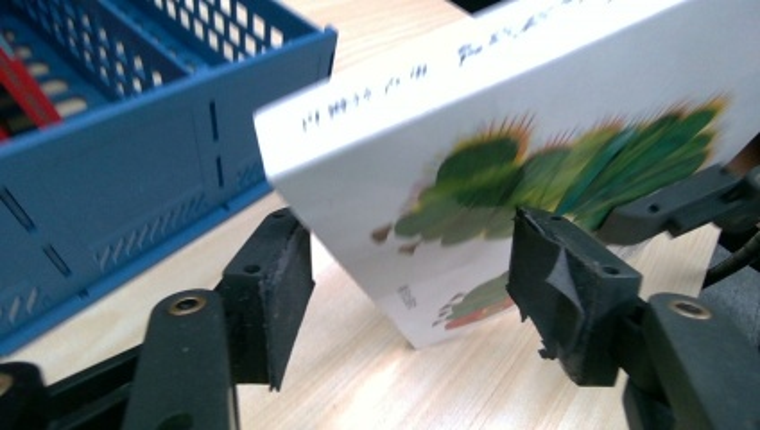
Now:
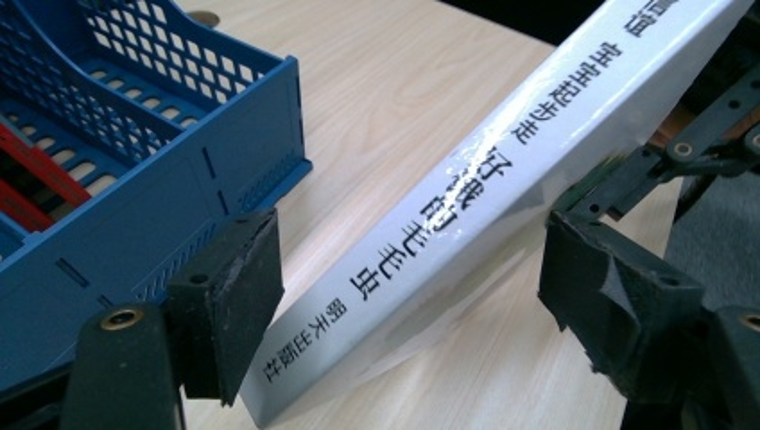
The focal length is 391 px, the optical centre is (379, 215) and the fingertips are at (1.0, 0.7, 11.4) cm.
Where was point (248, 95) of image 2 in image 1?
[274, 58]
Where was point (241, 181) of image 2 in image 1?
[244, 153]
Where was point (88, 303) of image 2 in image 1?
[29, 250]
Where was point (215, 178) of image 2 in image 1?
[217, 140]
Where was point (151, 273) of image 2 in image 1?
[117, 231]
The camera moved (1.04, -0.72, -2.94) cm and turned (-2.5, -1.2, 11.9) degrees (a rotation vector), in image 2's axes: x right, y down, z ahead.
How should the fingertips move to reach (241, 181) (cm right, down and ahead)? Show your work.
Same point in image 1: (244, 153)
Lens distortion: small
Without the rotation = (244, 153) rotated by (2.5, 1.2, -11.9) degrees = (241, 164)
Parallax in y = 164 − 181 = -17 px
Pixels from centre = 164 − 215 = -51 px
Depth = (focal length × move down − pixels from centre × move ahead) ÷ parallax = (391 × (-0.72) − (-51) × (-2.94)) ÷ (-17) = (-281.52 − 149.94) ÷ (-17) = -431.46 ÷ (-17) = 25.4 cm
Right of the camera = (x − centre x) × depth ÷ focal length = (241 − 379) × 25.4 ÷ 391 = -9.0 cm
Down from the camera = (y − centre y) × depth ÷ focal length = (181 − 215) × 25.4 ÷ 391 = -2.2 cm
Offset = (right, down, depth) − fingertips = (-9.0, -2.2, 25.4) − (1.0, 0.7, 11.4) = (-10.0, -2.9, 14.0) cm
If I closed now, would that point be between the fingertips? no
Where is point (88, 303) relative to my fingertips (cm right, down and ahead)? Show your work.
Same point in image 1: (29, 250)
Lens distortion: small
Without the rotation = (29, 250) rotated by (2.5, 1.2, -11.9) degrees = (58, 301)
Parallax in x = 58 − 88 = -30 px
Pixels from centre = 58 − 379 = -321 px
Depth = (focal length × move right − pixels from centre × move ahead) ÷ parallax = (391 × 1.04 − (-321) × (-2.94)) ÷ (-30) = (406.64 − 943.74) ÷ (-30) = -537.1 ÷ (-30) = 17.9 cm
Right of the camera ≈ -13.5 cm
Down from the camera ≈ 4.1 cm
Offset = (right, down, depth) − fingertips = (-13.5, 4.1, 17.9) − (1.0, 0.7, 11.4) = (-14.5, 3.4, 6.5) cm
If I closed now, would that point be between the fingertips? no
